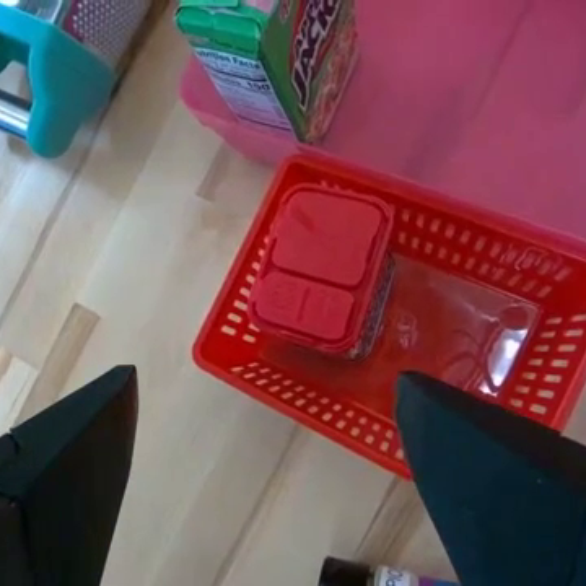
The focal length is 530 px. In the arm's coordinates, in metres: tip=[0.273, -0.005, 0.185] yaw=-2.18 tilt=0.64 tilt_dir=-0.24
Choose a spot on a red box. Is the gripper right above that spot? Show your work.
Red box: at (321, 269)
Spot straight below the gripper: (321, 411)
Error right in the image ≈ 0.005 m
Error up in the image ≈ 0.054 m
Image right, in the arm's axes = (cos(yaw), sin(yaw)) = (cos(-2.18), sin(-2.18)) = (-0.572, -0.820)
Image up, in the arm's axes = (-sin(yaw), cos(yaw)) = (0.820, -0.572)
Move = error right · image right + error up · image up = 0.005 · (-0.572, -0.820) + 0.054 · (0.820, -0.572) = (0.041, -0.035) m
New position = tip + move = (0.273, -0.005) + (0.041, -0.035) = (0.314, -0.040) m
Distance to move = √(0.041² + (-0.035)²) = 0.054 m
Lined up (within 0.02 m)? 0.054 ≥ 0.02, so no
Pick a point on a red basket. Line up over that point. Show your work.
Red basket: at (541, 269)
Spot straight below the gripper: (321, 411)
Error right in the image ≈ 0.097 m
Error up in the image ≈ 0.059 m
Image right, in the arm's axes = (cos(yaw), sin(yaw)) = (cos(-2.18), sin(-2.18)) = (-0.572, -0.820)
Image up, in the arm's axes = (-sin(yaw), cos(yaw)) = (0.820, -0.572)
Move = error right · image right + error up · image up = 0.097 · (-0.572, -0.820) + 0.059 · (0.820, -0.572) = (-0.007, -0.113) m
New position = tip + move = (0.273, -0.005) + (-0.007, -0.113) = (0.266, -0.118) m
Distance to move = √((-0.007)² + (-0.113)²) = 0.113 m
Lined up to begin with (within 0.02 m)? 0.113 ≥ 0.02, so no
